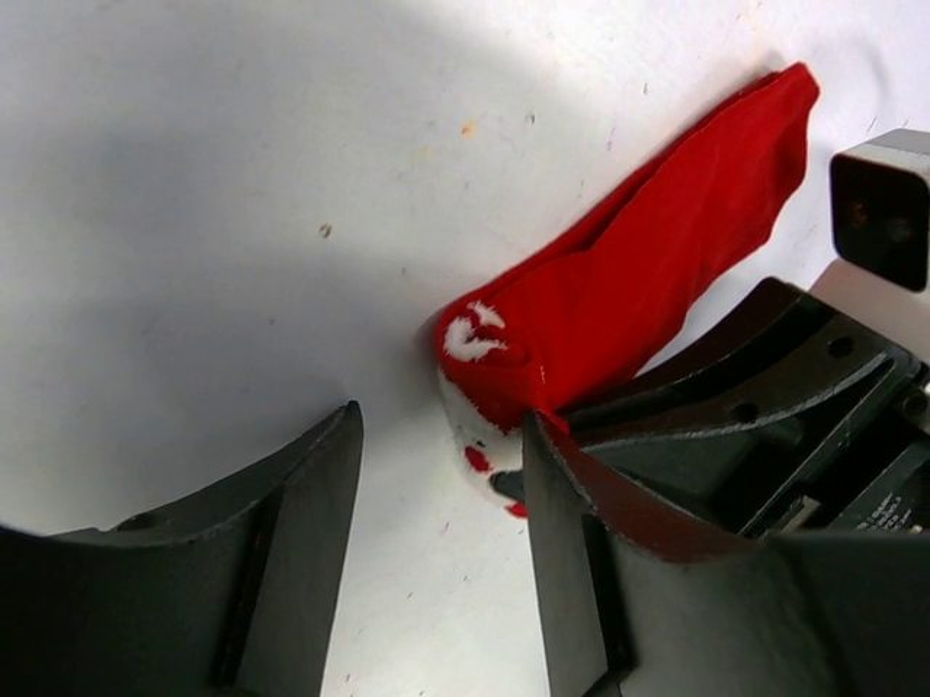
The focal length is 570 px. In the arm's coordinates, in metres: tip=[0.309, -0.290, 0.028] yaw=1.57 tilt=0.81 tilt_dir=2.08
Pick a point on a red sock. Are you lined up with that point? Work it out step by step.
Red sock: at (563, 327)
Going straight down, the gripper lands at: (400, 391)
Gap right in the picture: about 0.057 m
Gap up in the picture: about 0.005 m
Picture right, in the arm's axes = (cos(yaw), sin(yaw)) = (cos(1.57), sin(1.57)) = (0.001, 1.000)
Picture up, in the arm's axes = (-sin(yaw), cos(yaw)) = (-1.000, 0.001)
Move = gap right * picture right + gap up * picture up = 0.057 * (0.001, 1.000) + 0.005 * (-1.000, 0.001) = (-0.005, 0.057) m
Target = tip + move = (0.309, -0.290) + (-0.005, 0.057) = (0.304, -0.233) m
Length of the move = sqrt((-0.005)^2 + 0.057^2) = 0.057 m
Lined up (within 0.02 m)? 0.057 >= 0.02, so no
